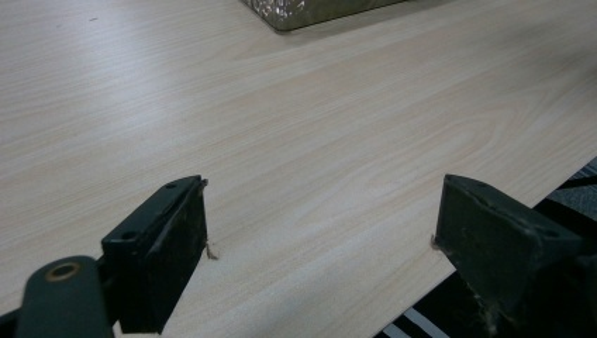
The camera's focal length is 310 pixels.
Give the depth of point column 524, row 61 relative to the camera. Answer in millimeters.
Estimated at 295 millimeters.
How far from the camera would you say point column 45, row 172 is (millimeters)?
Depth: 182 millimeters.
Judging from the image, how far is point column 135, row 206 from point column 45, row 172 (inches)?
I'd say 2.6 inches.
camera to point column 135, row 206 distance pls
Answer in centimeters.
Around 17.0 centimeters.
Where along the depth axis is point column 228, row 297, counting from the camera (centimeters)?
Roughly 14.1 centimeters.
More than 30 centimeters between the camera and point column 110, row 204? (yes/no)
no
